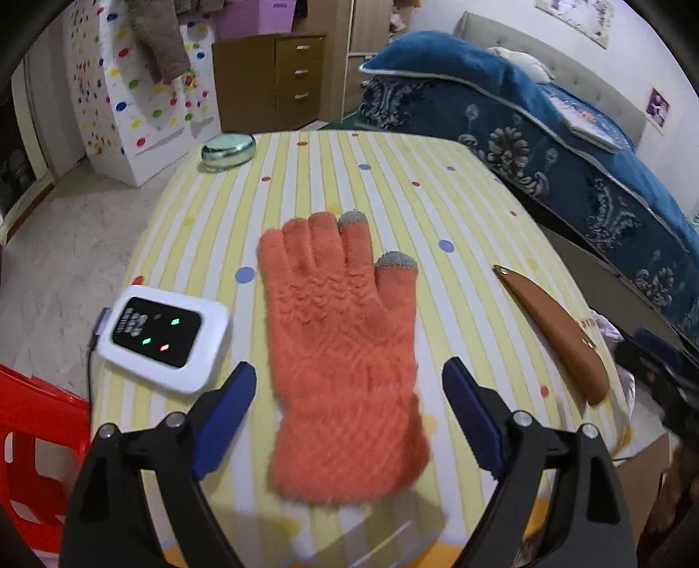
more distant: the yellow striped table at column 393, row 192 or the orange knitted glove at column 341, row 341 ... The yellow striped table.
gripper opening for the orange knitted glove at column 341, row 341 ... 8 centimetres.
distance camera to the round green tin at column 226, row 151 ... 25 centimetres.
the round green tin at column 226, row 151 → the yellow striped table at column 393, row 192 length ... 19 centimetres.
